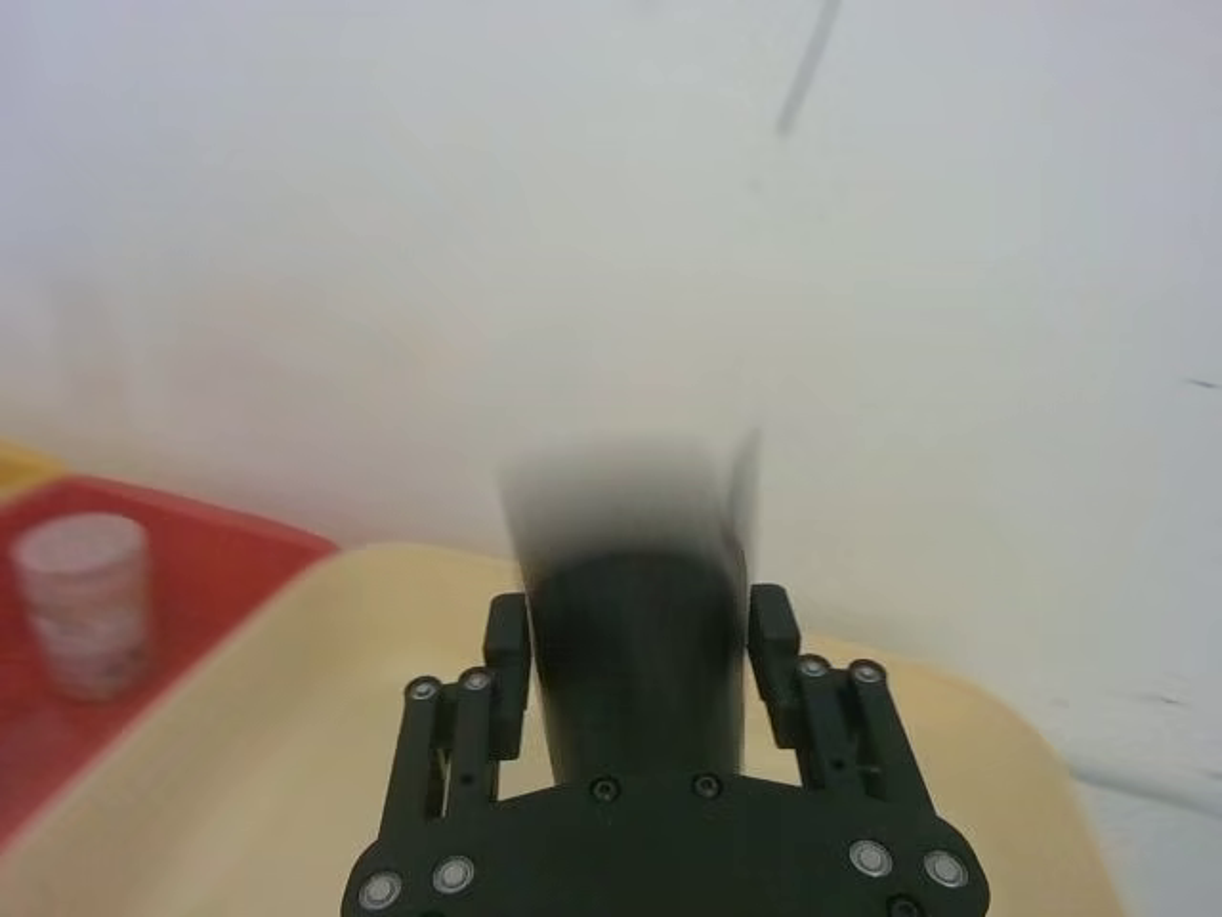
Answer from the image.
From the lens, the pink-lidded jar is about thirteen inches away.
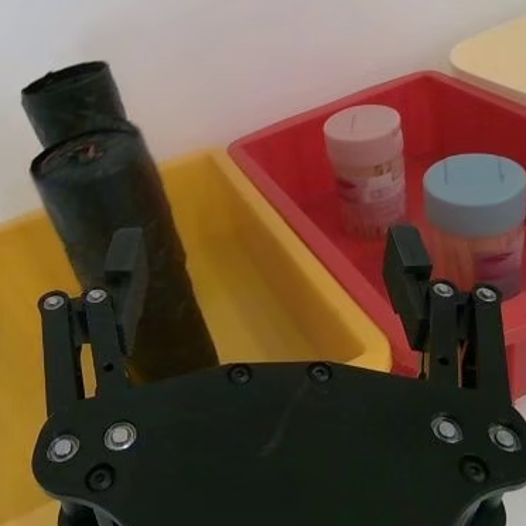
From the lens, the blue lid is about eleven inches away.
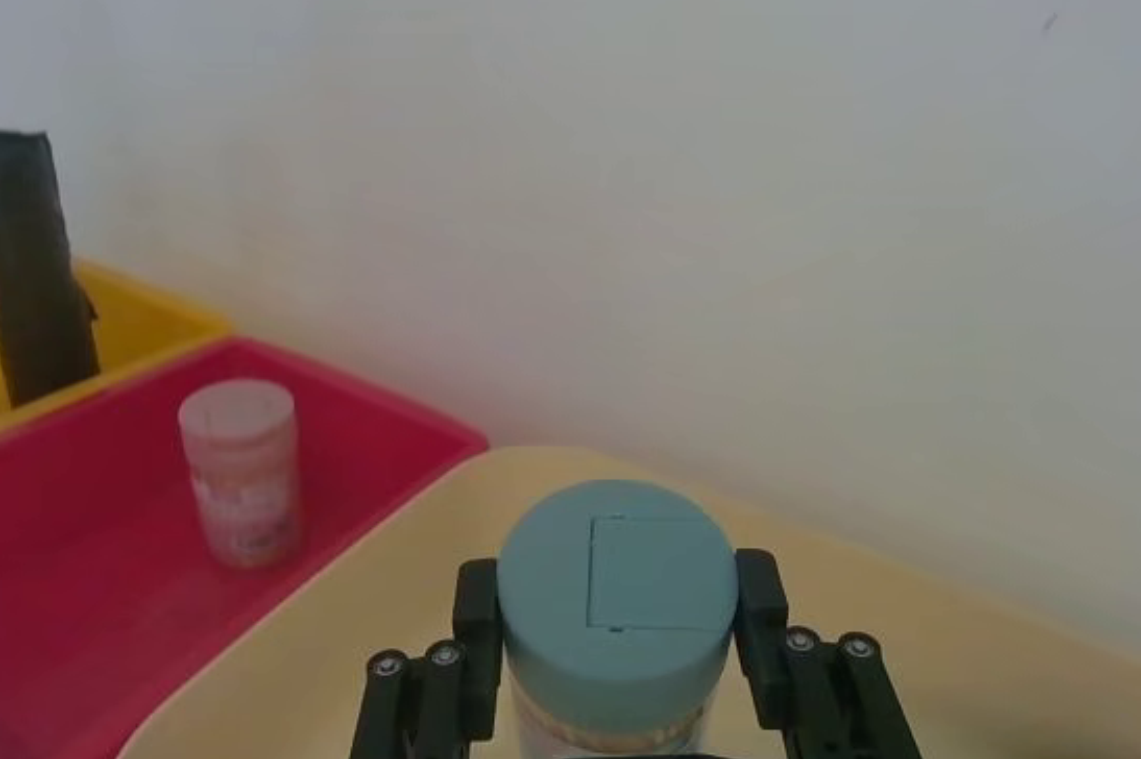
From the lens, the blue lid is about six inches away.
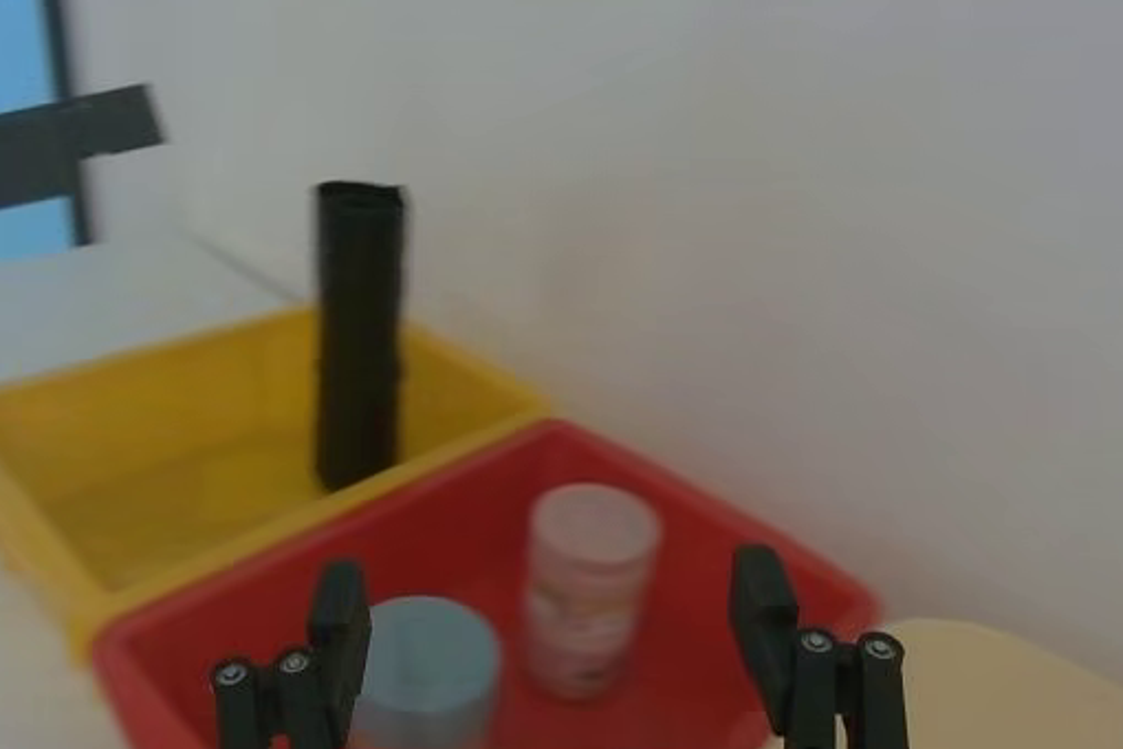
From the lens, the pink-lidded jar near (x=595, y=536) is about thirteen inches away.
